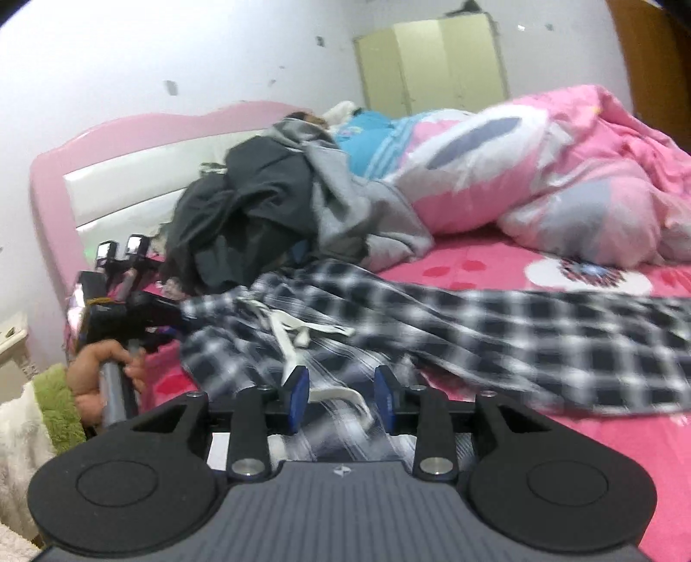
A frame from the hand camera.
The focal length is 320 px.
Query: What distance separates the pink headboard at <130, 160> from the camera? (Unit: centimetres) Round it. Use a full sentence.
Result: The pink headboard at <130, 160> is at a depth of 86 cm.
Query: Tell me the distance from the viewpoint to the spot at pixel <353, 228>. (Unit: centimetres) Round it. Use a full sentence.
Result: In this image, the depth of the spot at pixel <353, 228> is roughly 52 cm.
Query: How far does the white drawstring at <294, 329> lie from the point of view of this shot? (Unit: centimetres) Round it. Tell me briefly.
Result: The depth of the white drawstring at <294, 329> is 39 cm.
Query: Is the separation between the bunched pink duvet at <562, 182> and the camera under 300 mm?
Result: No
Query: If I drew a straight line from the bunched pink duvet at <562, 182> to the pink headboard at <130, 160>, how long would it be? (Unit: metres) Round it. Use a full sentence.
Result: The distance from the bunched pink duvet at <562, 182> to the pink headboard at <130, 160> is 1.25 m.
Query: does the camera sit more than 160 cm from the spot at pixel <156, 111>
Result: No
